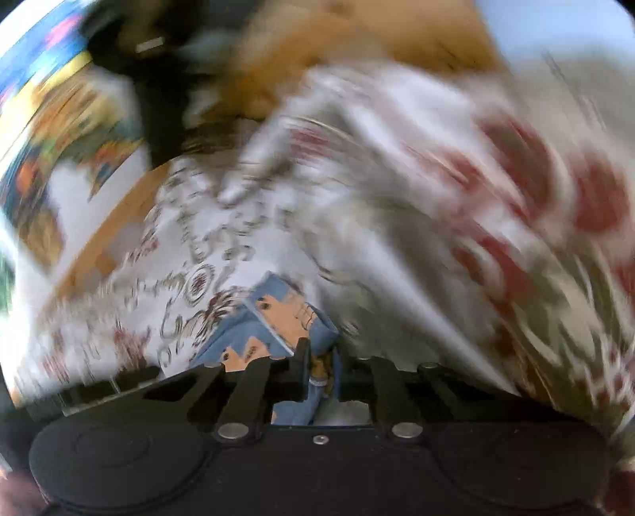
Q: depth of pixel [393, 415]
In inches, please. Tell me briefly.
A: 2.4 inches from the camera.
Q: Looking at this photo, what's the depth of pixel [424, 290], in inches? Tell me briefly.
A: Somewhere near 4.1 inches.
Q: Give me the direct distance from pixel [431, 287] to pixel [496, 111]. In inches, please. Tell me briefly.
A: 2.9 inches or so.
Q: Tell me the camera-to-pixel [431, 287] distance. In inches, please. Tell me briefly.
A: I'd say 4.1 inches.
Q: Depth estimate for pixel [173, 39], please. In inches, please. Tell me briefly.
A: 11.9 inches or so.
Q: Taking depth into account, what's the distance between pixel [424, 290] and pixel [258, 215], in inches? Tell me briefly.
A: Close to 10.0 inches.
